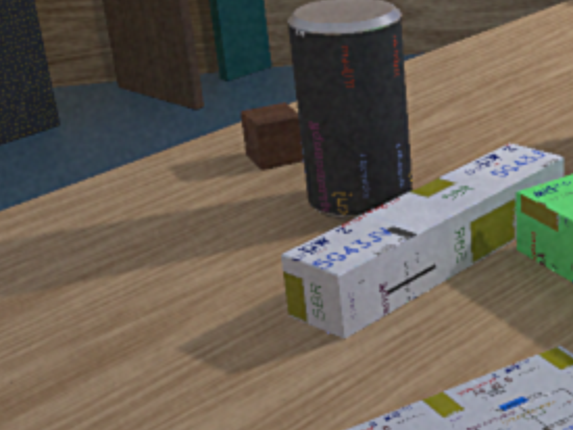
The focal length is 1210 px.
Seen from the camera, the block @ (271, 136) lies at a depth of 0.824 m.
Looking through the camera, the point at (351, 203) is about 0.733 m away.
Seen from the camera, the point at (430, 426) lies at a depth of 0.530 m.
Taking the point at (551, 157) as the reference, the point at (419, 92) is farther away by 0.245 m.
